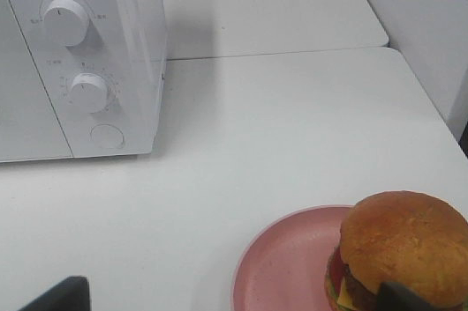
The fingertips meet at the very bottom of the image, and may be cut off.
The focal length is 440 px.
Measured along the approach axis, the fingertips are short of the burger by 18.8 cm.
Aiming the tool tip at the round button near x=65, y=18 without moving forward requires 14.0 cm left and 7.8 cm up.
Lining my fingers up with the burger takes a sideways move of 12.9 cm right.
